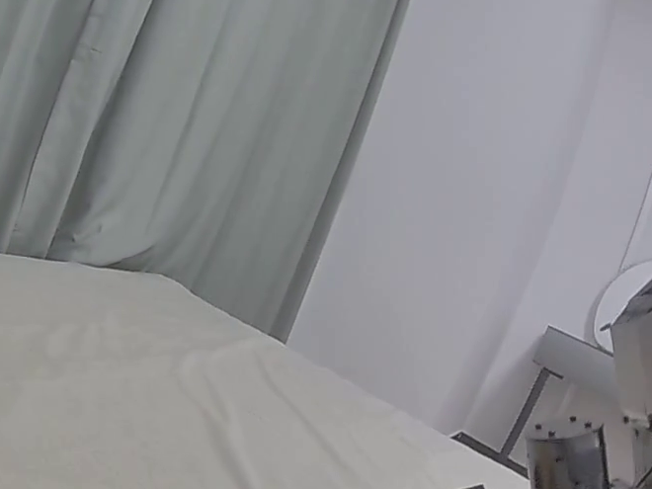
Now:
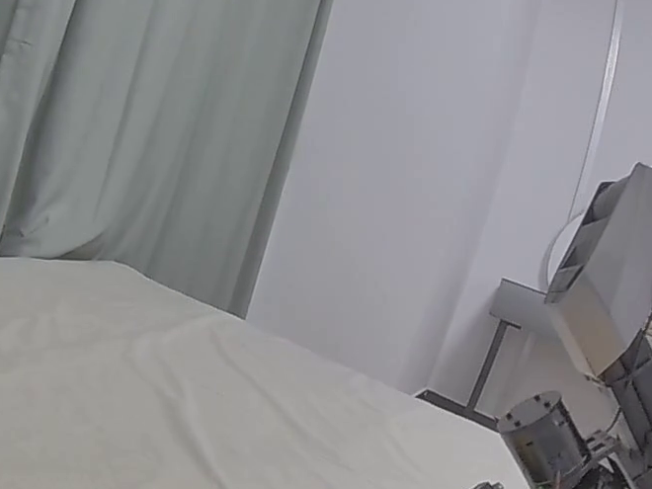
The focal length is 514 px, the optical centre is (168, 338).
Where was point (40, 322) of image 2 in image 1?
[88, 330]
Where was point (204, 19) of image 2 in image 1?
[272, 41]
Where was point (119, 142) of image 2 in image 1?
[177, 157]
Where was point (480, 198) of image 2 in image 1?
[532, 242]
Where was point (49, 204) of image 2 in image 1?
[103, 213]
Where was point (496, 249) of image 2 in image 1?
[543, 296]
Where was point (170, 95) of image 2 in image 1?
[232, 114]
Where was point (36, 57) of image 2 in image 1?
[103, 66]
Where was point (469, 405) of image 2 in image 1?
[504, 451]
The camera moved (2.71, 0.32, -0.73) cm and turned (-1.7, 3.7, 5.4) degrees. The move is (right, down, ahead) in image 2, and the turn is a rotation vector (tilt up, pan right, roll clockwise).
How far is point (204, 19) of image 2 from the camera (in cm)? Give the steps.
Same point in image 1: (272, 41)
Lens distortion: too large to triangulate
Estimated depth ≈ 152.7 cm
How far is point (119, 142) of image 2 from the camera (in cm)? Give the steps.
Same point in image 1: (177, 157)
Lens distortion: too large to triangulate
Estimated depth ≈ 150.9 cm
